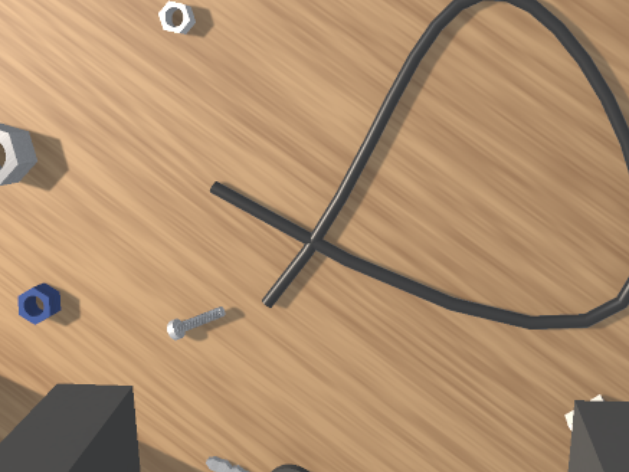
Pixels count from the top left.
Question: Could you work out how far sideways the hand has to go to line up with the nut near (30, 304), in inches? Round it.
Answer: 7 in left

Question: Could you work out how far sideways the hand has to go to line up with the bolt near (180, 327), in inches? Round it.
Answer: 4 in left

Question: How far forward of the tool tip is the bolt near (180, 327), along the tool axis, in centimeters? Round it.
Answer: 18 cm

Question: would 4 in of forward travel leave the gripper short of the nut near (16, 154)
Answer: Yep

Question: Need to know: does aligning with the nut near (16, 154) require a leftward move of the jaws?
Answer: Yep

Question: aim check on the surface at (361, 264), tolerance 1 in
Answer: Nope

